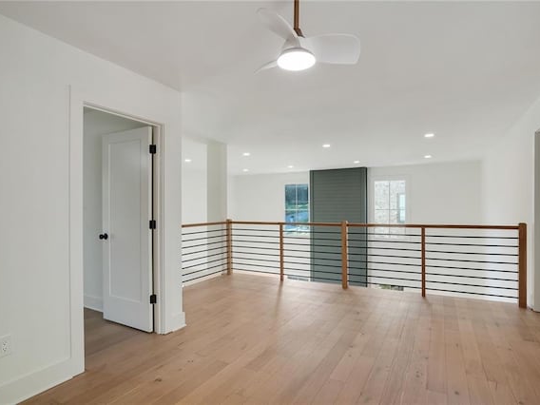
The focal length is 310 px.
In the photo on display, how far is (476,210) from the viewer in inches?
284

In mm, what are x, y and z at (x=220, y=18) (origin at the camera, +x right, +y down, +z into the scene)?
(-302, -1119, 1879)

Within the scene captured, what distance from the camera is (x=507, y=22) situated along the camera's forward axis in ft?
6.15

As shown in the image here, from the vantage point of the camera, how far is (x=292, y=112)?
12.3 ft

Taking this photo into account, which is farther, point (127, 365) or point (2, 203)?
point (127, 365)

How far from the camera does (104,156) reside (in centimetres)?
339

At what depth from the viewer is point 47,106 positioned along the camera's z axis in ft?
6.96

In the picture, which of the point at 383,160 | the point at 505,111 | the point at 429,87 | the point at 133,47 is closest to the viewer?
the point at 133,47

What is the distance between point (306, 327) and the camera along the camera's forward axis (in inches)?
122

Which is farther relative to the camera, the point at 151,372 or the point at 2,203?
the point at 151,372

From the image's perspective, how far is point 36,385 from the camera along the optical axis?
206 cm

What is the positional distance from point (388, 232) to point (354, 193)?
1.36m

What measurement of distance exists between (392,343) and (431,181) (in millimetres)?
6120

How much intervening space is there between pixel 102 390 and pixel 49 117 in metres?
1.89

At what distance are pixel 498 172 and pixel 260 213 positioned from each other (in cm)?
660

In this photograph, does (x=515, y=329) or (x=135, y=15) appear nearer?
(x=135, y=15)

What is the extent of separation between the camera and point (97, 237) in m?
3.67

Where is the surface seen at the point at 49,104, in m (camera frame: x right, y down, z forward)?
(-1.50, -0.67, 2.14)

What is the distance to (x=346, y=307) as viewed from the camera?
3683mm

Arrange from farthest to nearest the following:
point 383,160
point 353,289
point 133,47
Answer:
point 383,160, point 353,289, point 133,47

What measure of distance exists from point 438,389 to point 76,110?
3187 mm

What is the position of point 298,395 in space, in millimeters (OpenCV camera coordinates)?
(190, 1248, 1987)

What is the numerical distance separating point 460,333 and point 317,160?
497cm
